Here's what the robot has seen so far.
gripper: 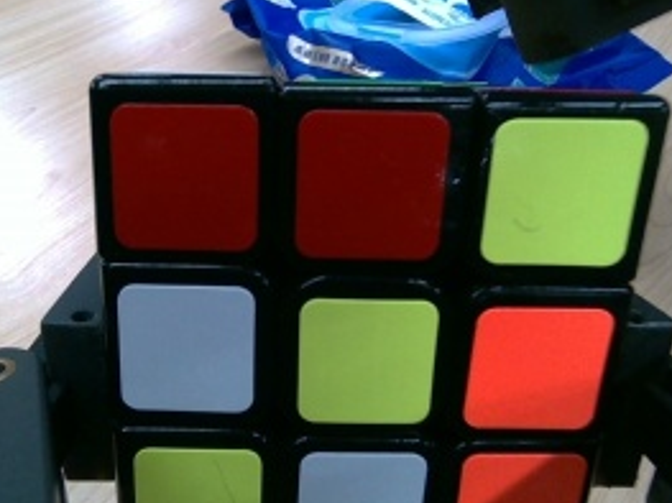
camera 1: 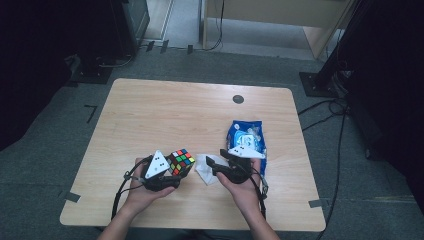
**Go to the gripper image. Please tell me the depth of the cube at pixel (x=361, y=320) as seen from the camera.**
about 6.9 cm

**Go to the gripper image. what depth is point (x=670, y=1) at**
about 12.3 cm

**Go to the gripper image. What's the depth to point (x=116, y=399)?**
about 7.0 cm

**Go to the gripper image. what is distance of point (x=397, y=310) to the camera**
about 6.9 cm

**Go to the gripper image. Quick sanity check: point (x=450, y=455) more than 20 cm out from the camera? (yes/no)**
no

